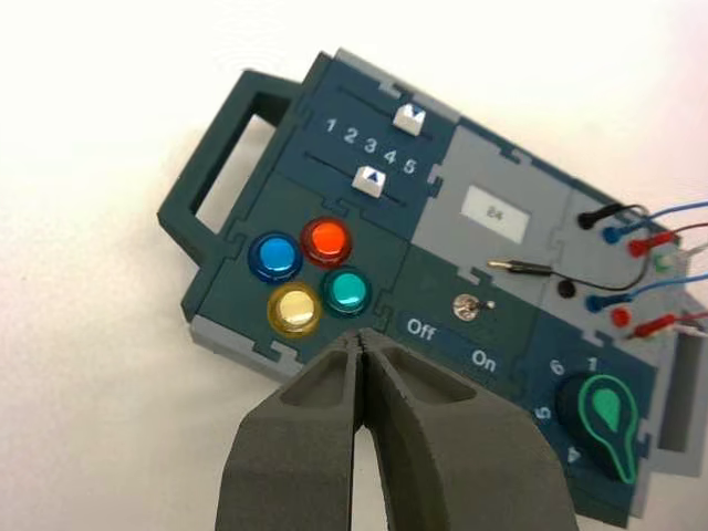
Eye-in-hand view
Prompt: Could you estimate how far the spot at x=365, y=225 is from the camera? Give it in m. Tell me briefly.
Response: The spot at x=365, y=225 sits about 0.310 m away.

Prompt: Is distance camera to the spot at x=468, y=170 smaller than 0.2 m? Write 1 for yes and 0 for no.
Response: 0

Prompt: what is distance of the spot at x=365, y=376 to the camera
Give it in m. Tell me briefly.
Response: Depth: 0.122 m.

Prompt: What's the camera depth reading for the spot at x=387, y=135? Give it in m. Tell me briefly.
Response: I'd estimate 0.331 m.

Prompt: What's the camera's distance to the spot at x=188, y=375? Give it in m. Tell me briefly.
Response: Somewhere near 0.336 m.

Prompt: how far away is the spot at x=620, y=443 from the camera in this shot
Give it in m. Tell me briefly.
Response: Maybe 0.298 m.

